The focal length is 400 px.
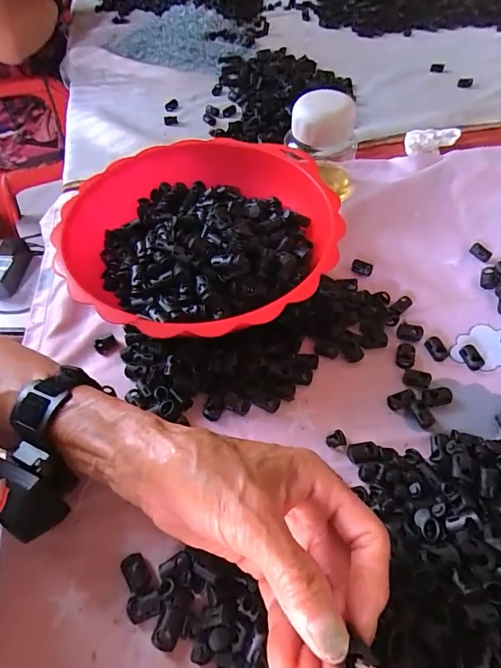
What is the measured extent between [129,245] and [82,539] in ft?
0.797

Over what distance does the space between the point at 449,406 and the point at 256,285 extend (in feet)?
0.576

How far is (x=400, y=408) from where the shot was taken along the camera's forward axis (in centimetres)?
31.4

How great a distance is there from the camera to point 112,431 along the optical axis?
0.706ft

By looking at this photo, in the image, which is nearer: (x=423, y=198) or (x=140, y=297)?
(x=140, y=297)

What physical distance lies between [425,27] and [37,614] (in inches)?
38.24

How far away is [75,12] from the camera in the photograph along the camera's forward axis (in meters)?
0.833

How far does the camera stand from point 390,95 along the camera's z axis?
62.3 cm

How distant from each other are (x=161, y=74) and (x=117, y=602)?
2.335ft

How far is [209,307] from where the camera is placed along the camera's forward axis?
30.9 centimetres

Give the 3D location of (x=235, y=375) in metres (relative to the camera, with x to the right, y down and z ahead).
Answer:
(-0.013, 0.033, 0.319)

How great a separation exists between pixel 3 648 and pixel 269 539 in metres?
0.192

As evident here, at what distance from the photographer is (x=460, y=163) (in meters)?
0.477

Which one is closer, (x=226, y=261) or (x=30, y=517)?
(x=30, y=517)

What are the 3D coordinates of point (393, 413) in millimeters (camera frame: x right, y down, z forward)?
(109, 61, 314)

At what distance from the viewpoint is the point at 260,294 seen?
0.323 meters

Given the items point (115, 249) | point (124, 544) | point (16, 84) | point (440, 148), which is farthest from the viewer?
point (16, 84)

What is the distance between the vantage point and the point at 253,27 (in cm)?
73.1

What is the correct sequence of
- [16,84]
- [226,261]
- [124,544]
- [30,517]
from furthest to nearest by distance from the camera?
[16,84], [226,261], [124,544], [30,517]

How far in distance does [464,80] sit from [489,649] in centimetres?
70.8

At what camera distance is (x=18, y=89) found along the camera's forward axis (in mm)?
709

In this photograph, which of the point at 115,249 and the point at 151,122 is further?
the point at 151,122

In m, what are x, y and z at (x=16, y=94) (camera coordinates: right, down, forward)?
(-0.436, -0.445, 0.714)
